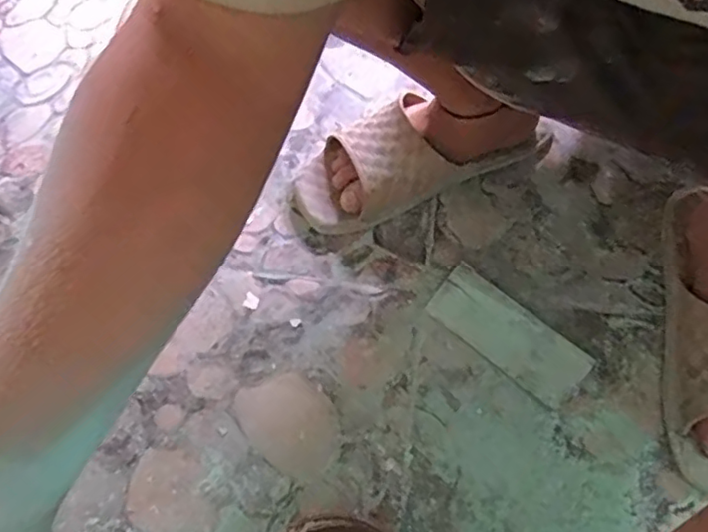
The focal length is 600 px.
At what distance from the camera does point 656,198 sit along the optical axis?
1.844ft

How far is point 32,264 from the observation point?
0.234 metres

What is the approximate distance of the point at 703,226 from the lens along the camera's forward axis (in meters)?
0.500

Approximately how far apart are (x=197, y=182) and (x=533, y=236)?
0.395m

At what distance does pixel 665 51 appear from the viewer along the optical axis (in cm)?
31.8

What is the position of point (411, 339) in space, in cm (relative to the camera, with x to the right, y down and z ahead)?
(5.0, 6.4, 52.1)

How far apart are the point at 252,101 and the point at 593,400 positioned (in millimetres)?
378

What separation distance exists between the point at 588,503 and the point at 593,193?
287 mm

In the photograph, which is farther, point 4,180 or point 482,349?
point 4,180

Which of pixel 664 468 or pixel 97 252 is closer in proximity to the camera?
pixel 97 252

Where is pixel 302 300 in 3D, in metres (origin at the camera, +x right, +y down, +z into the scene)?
(-0.046, 0.032, 0.546)

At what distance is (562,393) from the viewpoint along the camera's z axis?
0.484 m

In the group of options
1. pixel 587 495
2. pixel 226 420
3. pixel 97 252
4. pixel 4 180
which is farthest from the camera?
pixel 4 180

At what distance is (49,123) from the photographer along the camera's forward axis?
2.188 ft

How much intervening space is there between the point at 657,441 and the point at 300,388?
0.954ft

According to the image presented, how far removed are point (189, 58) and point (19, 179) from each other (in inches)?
19.12

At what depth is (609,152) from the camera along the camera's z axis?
592 mm

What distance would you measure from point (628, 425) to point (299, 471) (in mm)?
267

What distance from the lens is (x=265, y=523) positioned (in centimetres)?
46.3

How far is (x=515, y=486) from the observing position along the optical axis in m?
0.460

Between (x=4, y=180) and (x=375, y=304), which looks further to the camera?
(x=4, y=180)

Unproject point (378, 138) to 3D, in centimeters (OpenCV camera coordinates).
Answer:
(2.3, -12.0, 55.7)

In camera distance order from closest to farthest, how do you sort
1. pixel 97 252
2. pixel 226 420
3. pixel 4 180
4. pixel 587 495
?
pixel 97 252, pixel 587 495, pixel 226 420, pixel 4 180
